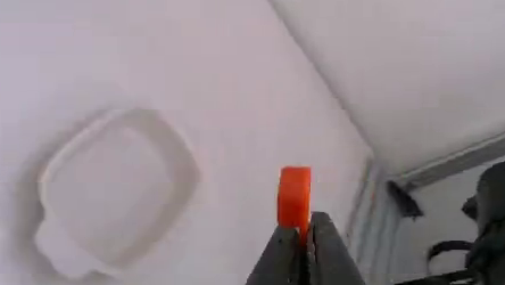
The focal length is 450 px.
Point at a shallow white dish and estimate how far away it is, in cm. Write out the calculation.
Position in the image: (116, 187)
Opposite edges: (64, 146), (155, 243)
Apparent size = sqrt((155 - 64)^2 + (243 - 146)^2) = 133 px
Physical size: about 14.1 cm
Depth = focal length * physical size / apparent size = 450 * 14.1 / 133 = 47.7 cm
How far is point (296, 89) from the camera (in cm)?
93.7
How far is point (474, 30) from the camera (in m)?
0.907
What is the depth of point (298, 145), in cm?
84.6
